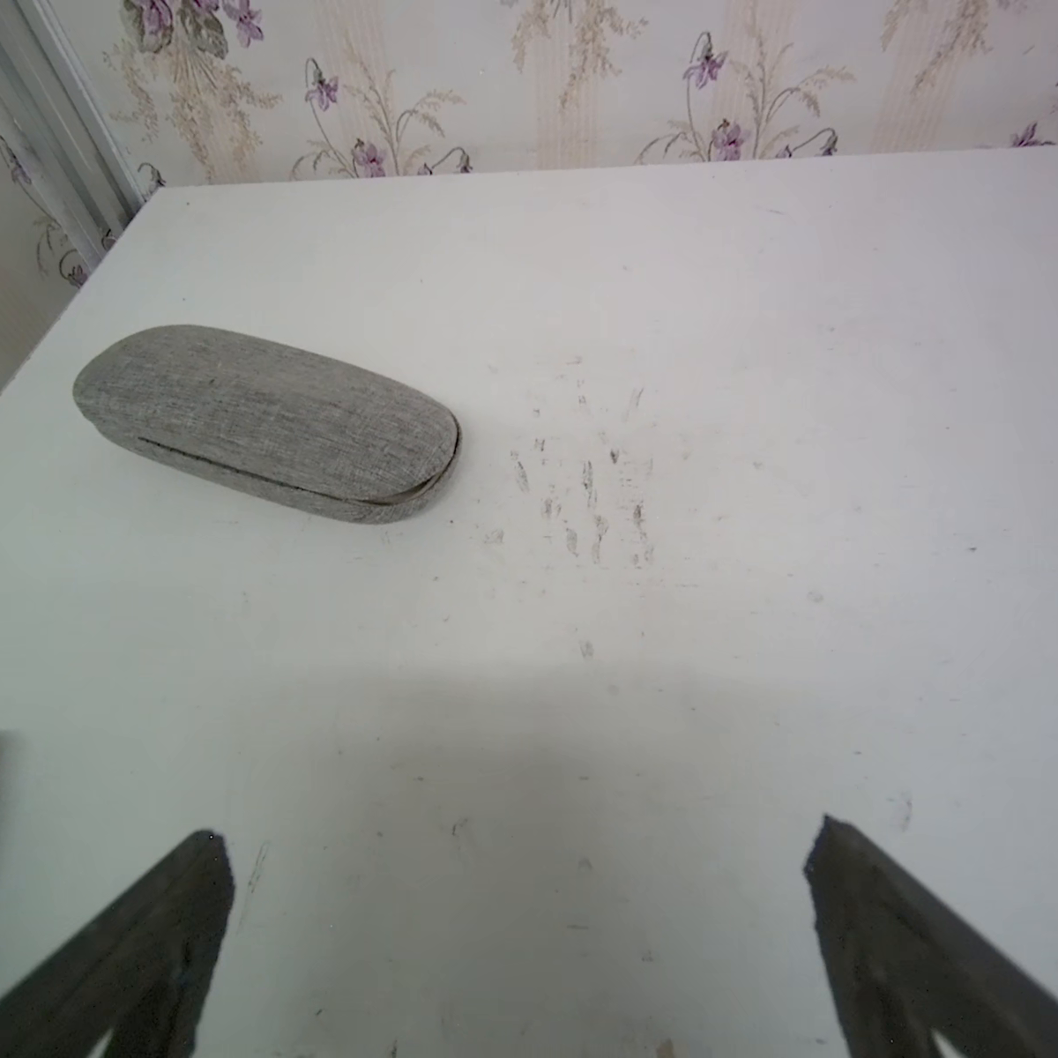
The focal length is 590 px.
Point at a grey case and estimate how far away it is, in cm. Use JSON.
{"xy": [266, 420], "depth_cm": 22.5}
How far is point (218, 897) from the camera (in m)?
0.092
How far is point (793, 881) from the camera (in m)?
0.150
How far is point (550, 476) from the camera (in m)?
0.231
